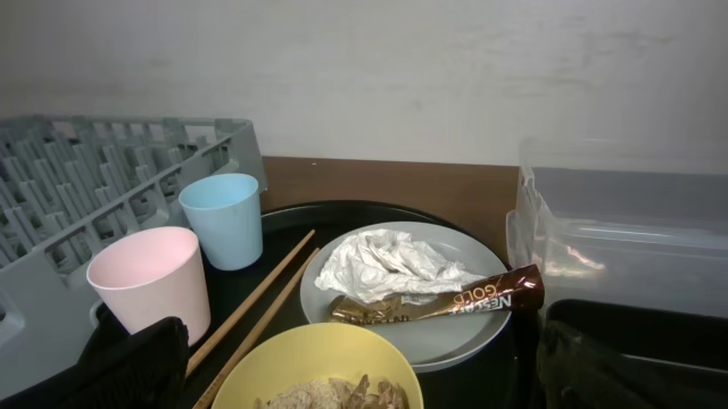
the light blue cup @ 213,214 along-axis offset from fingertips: 226 mm
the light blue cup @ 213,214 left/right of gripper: left
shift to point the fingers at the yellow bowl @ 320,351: 29 mm to the left / 128 mm down
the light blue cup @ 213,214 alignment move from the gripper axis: 135 mm to the left / 76 mm down
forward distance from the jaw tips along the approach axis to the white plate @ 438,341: 150 mm
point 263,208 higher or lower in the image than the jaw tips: higher
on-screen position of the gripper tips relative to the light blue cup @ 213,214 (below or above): below
